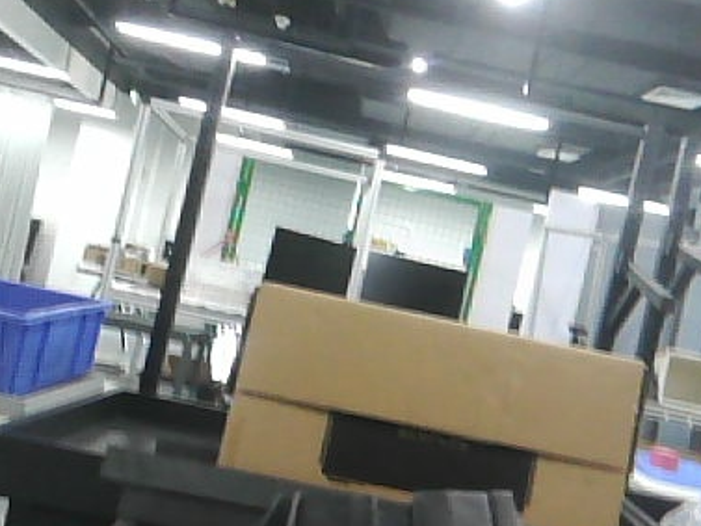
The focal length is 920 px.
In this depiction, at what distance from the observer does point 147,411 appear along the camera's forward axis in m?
1.838

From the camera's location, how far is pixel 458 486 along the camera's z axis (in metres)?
1.016

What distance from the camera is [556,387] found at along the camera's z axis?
1.029 meters

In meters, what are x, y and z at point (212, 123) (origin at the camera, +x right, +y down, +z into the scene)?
(-0.295, -0.300, 1.989)

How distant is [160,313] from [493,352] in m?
1.117

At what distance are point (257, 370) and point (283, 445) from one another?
88mm

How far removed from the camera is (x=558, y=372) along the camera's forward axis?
1.031 meters

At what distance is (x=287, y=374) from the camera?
102.0 centimetres

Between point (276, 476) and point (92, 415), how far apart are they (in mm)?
804

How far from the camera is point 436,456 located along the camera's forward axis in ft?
3.343

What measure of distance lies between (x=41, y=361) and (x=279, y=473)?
0.798 meters

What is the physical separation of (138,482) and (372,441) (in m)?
0.256

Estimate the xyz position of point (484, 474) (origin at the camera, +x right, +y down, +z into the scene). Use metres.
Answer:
(0.150, 0.238, 1.017)

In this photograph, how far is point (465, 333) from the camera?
1.030 metres

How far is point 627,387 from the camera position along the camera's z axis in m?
1.031

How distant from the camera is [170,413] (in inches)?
71.21

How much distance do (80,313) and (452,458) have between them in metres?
0.973

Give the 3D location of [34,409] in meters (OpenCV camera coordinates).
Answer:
(-0.544, 0.254, 1.594)
